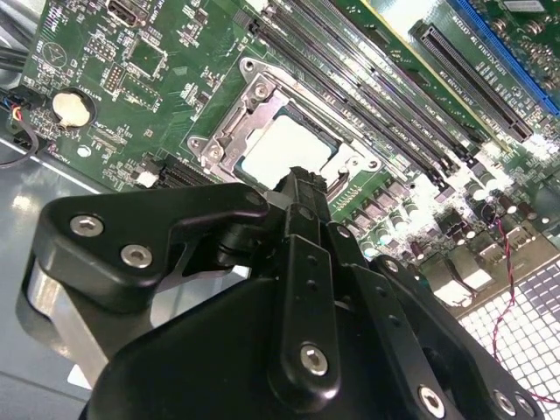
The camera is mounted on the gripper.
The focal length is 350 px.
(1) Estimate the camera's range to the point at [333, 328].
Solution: Along the camera's viewing axis, the point at [333, 328] is 3 inches out.
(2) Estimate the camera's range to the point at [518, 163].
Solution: Along the camera's viewing axis, the point at [518, 163] is 8 inches out.
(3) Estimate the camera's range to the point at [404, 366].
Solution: Along the camera's viewing axis, the point at [404, 366] is 3 inches out.
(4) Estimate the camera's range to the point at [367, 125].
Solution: Along the camera's viewing axis, the point at [367, 125] is 8 inches out.
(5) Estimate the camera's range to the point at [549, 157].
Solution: Along the camera's viewing axis, the point at [549, 157] is 8 inches out.
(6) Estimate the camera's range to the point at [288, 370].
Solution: Along the camera's viewing axis, the point at [288, 370] is 2 inches out.
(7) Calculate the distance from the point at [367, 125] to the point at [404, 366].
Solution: Straight-line distance, the point at [367, 125] to the point at [404, 366]: 6 inches.
